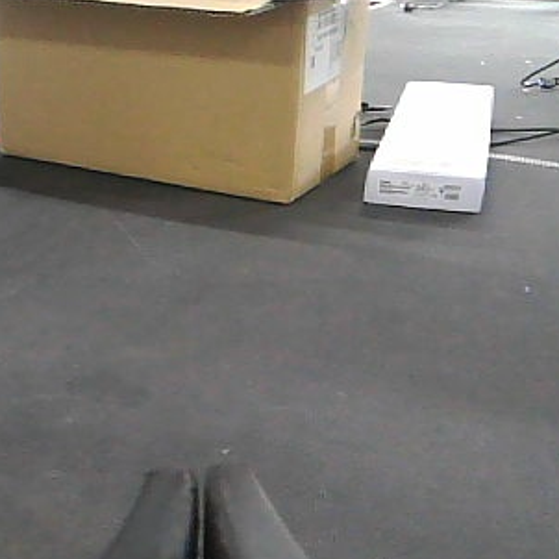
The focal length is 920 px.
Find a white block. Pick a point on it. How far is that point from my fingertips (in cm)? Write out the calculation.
Where the fingertips would meet: at (203, 533), depth ≈ 12.0 cm
White block: at (432, 154), depth ≈ 118.4 cm
Ahead = object depth - fingertip depth = 118.4 - 12.0 = 106.4 cm
Right of the fingertips ≈ 29.5 cm
Down from the fingertips ≈ -22.3 cm
Total distance = sqrt(ahead^2 + right^2 + down^2) = sqrt(106.4^2 + 29.5^2 + (-22.3)^2) = 112.6 cm
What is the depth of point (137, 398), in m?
0.707
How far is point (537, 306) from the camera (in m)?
0.878
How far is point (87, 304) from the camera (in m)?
0.866
